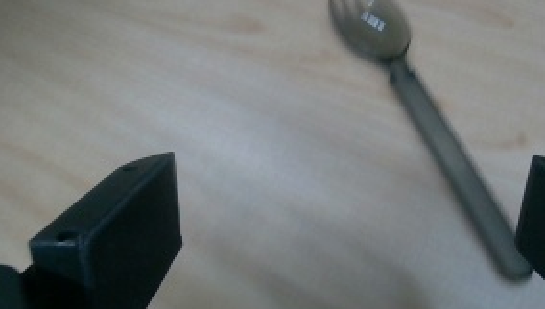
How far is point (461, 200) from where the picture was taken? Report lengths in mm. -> about 138 mm
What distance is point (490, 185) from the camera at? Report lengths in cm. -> about 14 cm
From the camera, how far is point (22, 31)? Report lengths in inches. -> about 8 in
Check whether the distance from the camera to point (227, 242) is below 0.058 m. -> nope
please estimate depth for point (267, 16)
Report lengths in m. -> about 0.19 m
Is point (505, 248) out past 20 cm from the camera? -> nope
